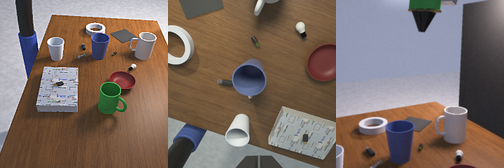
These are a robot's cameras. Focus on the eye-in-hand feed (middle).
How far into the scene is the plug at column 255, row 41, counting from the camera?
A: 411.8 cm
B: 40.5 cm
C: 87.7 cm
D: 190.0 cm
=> B: 40.5 cm
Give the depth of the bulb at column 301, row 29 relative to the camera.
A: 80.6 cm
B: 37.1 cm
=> B: 37.1 cm
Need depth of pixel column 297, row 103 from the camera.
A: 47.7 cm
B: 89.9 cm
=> A: 47.7 cm
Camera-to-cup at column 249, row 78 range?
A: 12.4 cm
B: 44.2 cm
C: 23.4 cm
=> B: 44.2 cm
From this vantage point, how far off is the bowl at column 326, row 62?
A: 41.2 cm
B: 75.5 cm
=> A: 41.2 cm
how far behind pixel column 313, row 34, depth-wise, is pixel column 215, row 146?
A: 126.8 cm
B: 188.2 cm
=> A: 126.8 cm
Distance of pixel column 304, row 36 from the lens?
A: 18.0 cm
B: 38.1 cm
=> B: 38.1 cm
